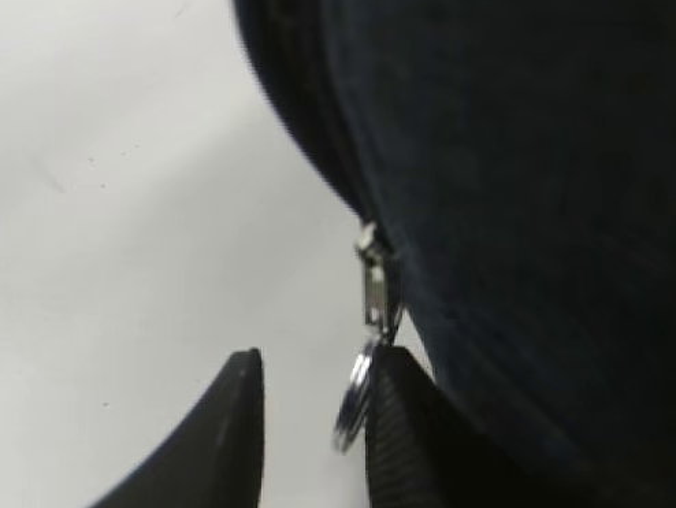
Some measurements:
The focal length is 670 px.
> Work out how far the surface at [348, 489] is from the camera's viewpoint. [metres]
0.163 metres.
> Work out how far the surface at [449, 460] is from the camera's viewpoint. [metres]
0.083 metres.
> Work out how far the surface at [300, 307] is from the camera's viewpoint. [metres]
0.200 metres.
